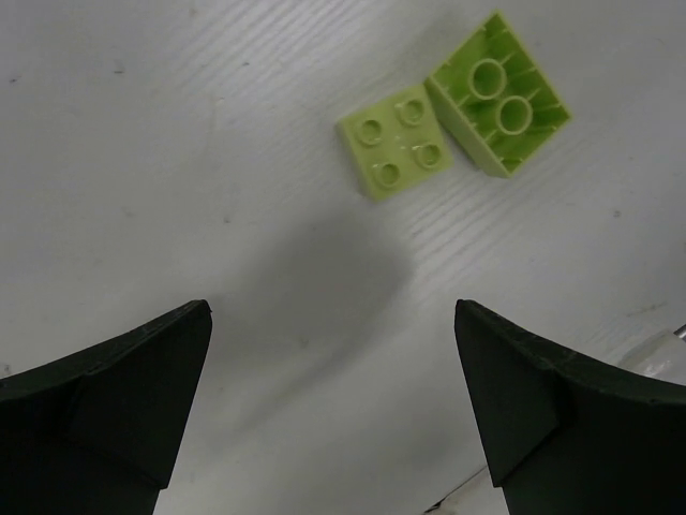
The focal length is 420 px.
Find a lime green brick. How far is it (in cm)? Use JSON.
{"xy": [494, 101], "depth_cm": 14.7}
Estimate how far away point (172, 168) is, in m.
0.16
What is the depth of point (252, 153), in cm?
15.8
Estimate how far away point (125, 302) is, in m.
0.17
